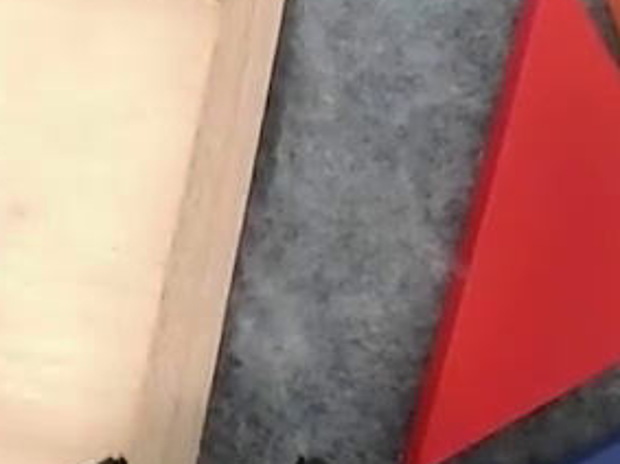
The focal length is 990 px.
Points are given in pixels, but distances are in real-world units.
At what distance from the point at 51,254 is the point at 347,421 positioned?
58 millimetres

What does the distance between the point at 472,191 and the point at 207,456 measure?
0.068 m

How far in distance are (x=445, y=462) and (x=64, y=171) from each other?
8.3 cm

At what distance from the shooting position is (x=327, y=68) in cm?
18.5

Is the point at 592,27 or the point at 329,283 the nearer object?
the point at 329,283

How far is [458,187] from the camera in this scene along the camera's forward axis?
18.5 cm

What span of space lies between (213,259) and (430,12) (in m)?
0.065

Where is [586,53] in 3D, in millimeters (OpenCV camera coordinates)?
(49, -31, 188)

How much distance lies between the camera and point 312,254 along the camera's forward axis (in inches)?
6.90

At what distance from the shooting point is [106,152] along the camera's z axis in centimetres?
17.0

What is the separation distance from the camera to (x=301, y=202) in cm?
17.7

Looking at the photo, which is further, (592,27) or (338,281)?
(592,27)

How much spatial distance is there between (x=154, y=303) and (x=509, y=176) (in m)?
0.066

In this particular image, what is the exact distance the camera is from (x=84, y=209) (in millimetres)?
167

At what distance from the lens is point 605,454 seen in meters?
0.171

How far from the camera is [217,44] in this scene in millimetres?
174

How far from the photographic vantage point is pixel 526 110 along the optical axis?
0.598 ft

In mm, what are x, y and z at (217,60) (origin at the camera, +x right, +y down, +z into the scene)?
(-16, -29, 173)

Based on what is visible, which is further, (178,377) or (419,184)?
(419,184)

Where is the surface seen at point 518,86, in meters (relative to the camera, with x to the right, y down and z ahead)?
(0.036, -0.025, 0.183)
